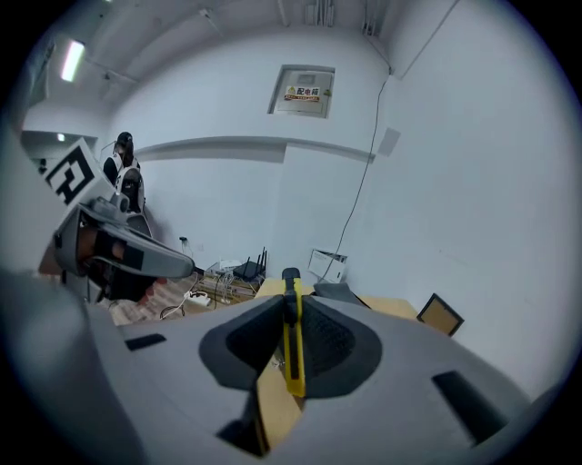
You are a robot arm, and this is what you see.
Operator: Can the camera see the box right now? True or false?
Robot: true
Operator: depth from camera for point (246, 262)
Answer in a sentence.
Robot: Looking through the camera, point (246, 262) is about 45.0 inches away.
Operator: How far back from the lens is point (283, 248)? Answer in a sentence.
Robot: Point (283, 248) sits 43.2 inches from the camera.
